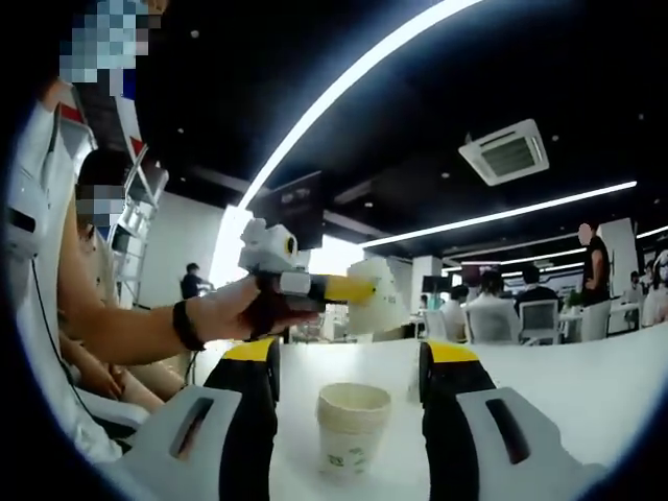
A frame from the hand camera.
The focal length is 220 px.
Prompt: I need to know: is the spot at pixel x=457, y=158 nearer the camera than the spot at pixel x=287, y=402 is?
Response: No.

Prompt: State how much farther from the camera the spot at pixel x=469, y=170 is than the spot at pixel x=382, y=113.
Response: The spot at pixel x=469, y=170 is farther by 60 cm.

Prompt: Roughly how much farther back than the spot at pixel x=257, y=361 is the spot at pixel x=350, y=147?
Response: Something like 288 cm.

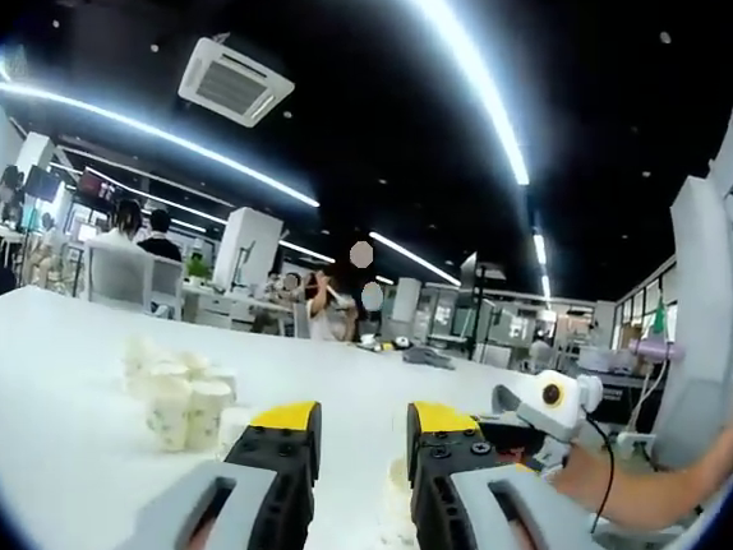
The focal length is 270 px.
Prompt: I need to know: is the spot at pixel x=258, y=373 nearer the camera than the spot at pixel x=396, y=369 is?
Response: Yes.

Prompt: State how much farther from the camera the spot at pixel x=420, y=74 is than the spot at pixel x=333, y=421.
Response: The spot at pixel x=420, y=74 is farther by 118 cm.

Prompt: Roughly how much farther back than the spot at pixel x=584, y=396 is the spot at pixel x=276, y=403?
Response: Something like 27 cm.

